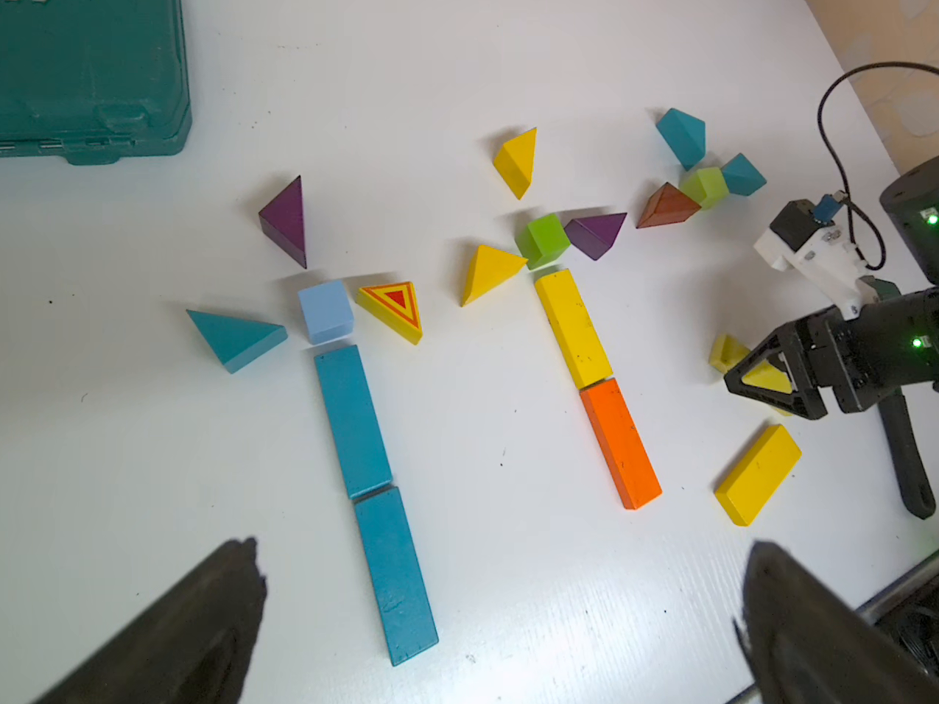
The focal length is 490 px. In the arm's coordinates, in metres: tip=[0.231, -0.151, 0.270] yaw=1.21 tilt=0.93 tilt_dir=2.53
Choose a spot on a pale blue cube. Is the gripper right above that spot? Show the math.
Pale blue cube: pixel (326, 311)
Going straight down, the gripper lands at: (374, 537)
Error right in the image ≈ -0.046 m
Error up in the image ≈ 0.127 m
Image right, in the arm's axes = (cos(yaw), sin(yaw)) = (cos(1.21), sin(1.21)) = (0.353, 0.936)
Image up, in the arm's axes = (-sin(yaw), cos(yaw)) = (-0.936, 0.353)
Move = error right * image right + error up * image up = -0.046 * (0.353, 0.936) + 0.127 * (-0.936, 0.353) = (-0.135, 0.002) m
Target = tip + move = (0.231, -0.151) + (-0.135, 0.002) = (0.096, -0.149) m
Distance to move = sqrt((-0.135)^2 + 0.002^2) = 0.135 m
Lined up (within 0.02 m)? 0.135 >= 0.02, so no
